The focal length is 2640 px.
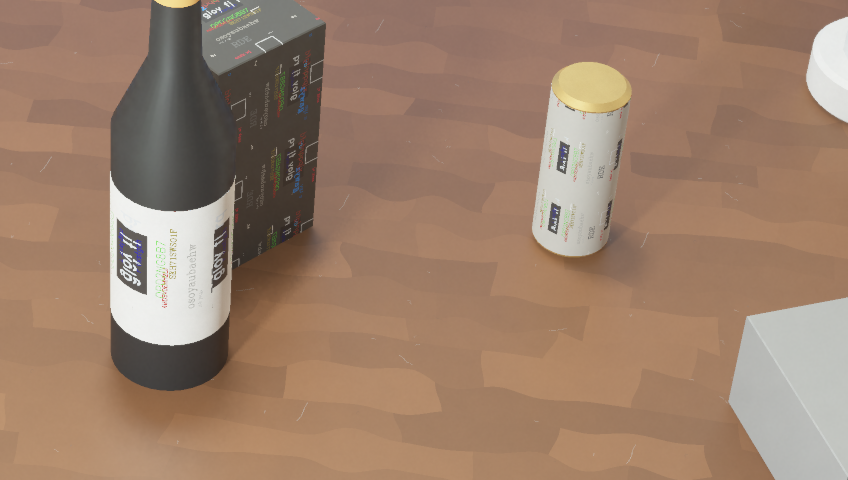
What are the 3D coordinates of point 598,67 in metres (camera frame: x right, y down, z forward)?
(0.116, -0.114, 1.749)

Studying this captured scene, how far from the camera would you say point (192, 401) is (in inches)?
65.85

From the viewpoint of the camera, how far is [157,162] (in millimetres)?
1557

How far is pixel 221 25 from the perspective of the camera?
1685 mm

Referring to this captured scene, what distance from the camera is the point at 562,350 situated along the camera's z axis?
1.74 m

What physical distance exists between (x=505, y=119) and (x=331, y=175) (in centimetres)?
14.6

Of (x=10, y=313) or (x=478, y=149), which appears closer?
(x=10, y=313)

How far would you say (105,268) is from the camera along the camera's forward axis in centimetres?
176.1

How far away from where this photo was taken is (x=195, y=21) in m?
1.52

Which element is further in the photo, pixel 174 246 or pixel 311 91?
pixel 311 91

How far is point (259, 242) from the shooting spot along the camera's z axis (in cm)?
177.4

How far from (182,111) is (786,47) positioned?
62.8cm

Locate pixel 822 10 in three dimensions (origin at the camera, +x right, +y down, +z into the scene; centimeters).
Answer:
(31.0, -17.9, 205.1)

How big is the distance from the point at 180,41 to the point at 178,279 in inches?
6.54

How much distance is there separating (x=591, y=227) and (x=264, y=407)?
0.27 meters

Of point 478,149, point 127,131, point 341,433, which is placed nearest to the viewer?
point 127,131

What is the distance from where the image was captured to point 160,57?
5.037 feet

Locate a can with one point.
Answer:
(581, 159)
